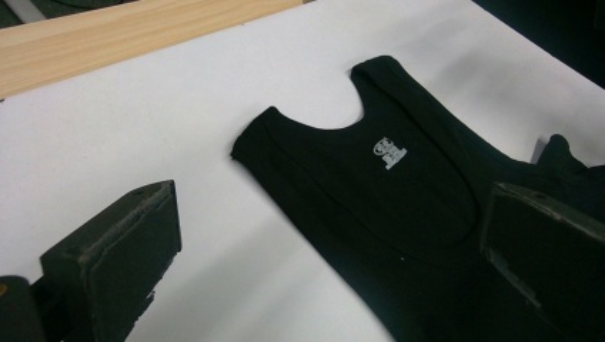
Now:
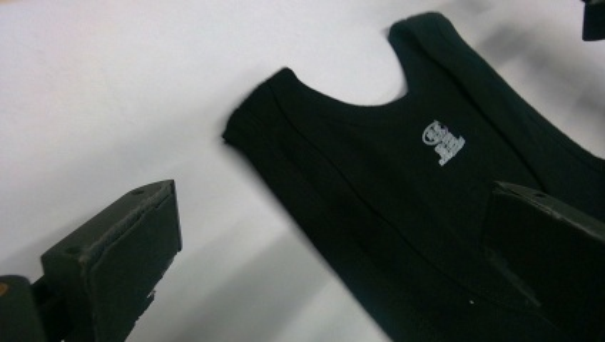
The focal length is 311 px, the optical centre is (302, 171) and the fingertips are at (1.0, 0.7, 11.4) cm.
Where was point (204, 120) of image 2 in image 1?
[218, 144]
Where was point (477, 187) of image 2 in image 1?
[414, 184]
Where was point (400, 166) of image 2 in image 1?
[355, 170]
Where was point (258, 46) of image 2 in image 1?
[253, 90]
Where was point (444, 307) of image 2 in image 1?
[382, 261]
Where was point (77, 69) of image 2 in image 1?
[132, 114]
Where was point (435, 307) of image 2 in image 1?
[376, 261]
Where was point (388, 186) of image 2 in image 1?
[346, 185]
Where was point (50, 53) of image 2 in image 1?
[115, 104]
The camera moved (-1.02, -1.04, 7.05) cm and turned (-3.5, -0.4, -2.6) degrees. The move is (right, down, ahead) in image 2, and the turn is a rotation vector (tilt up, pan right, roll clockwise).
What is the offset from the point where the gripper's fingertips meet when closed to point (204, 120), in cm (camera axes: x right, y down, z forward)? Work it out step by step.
In image 1: (218, 144)
Lens distortion: small
With the camera's turn undone = (218, 144) rotated by (3.5, 0.4, 2.6) degrees = (221, 121)
Disparity in x = 221 - 204 = 17 px
Pixels from centre = 221 - 302 = -81 px
Depth = (focal length * move right - pixels from centre * move ahead) / disparity = (311 * (-1.02) - (-81) * 7.05) / 17 = (-317.22 - (-571.05)) / 17 = 253.83 / 17 = 14.9 cm
Right of the camera = (x - centre x) * depth / focal length = (204 - 302) * 14.9 / 311 = -4.7 cm
Down from the camera = (y - centre y) * depth / focal length = (120 - 171) * 14.9 / 311 = -2.4 cm
From the fingertips = (right, down, depth) - fingertips = (-4.7, -2.4, 14.9) - (1.0, 0.7, 11.4) = (-5.7, -3.1, 3.5) cm
Would the fingertips close on that exact spot? no
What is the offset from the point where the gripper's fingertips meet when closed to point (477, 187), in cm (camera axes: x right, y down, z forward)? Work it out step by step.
In image 1: (414, 184)
Lens distortion: small
With the camera's turn undone = (414, 184) rotated by (3.5, 0.4, 2.6) degrees = (416, 170)
Disparity in x = 416 - 477 = -61 px
Pixels from centre = 416 - 302 = 114 px
Depth = (focal length * move right - pixels from centre * move ahead) / disparity = (311 * (-1.02) - 114 * 7.05) / (-61) = (-317.22 - 803.7) / (-61) = -1120.92 / (-61) = 18.4 cm
Right of the camera = (x - centre x) * depth / focal length = (477 - 302) * 18.4 / 311 = 10.4 cm
Down from the camera = (y - centre y) * depth / focal length = (187 - 171) * 18.4 / 311 = 0.9 cm
From the fingertips = (right, down, depth) - fingertips = (10.4, 0.9, 18.4) - (1.0, 0.7, 11.4) = (9.4, 0.2, 7.0) cm
Would the fingertips close on that exact spot? no
